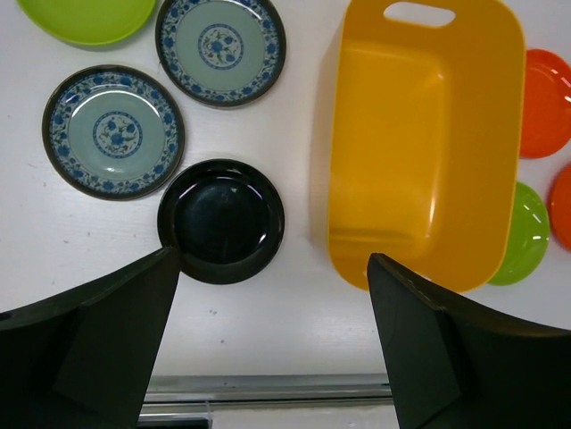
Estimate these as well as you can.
Query: The lime green plate seen at <528, 241> never gets reached by a sideways scan starting at the image centre if the scan goes which way, right or left?
A. right
B. left
Result: B
Query: Say someone nudges the patterned plate seen at <113, 129> straight away from the middle of the picture. Would it slide left or right?
A. left
B. right
Result: A
